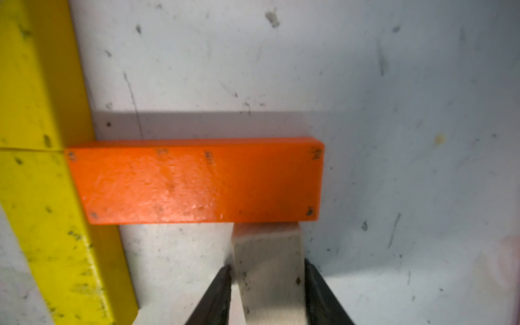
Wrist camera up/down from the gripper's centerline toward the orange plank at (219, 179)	up
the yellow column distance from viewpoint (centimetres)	7.4
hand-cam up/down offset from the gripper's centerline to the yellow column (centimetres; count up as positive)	+2.6
